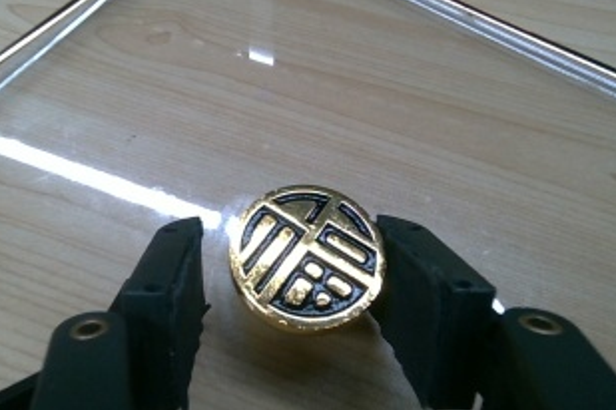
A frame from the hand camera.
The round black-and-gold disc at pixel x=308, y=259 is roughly 2.7 centimetres across.
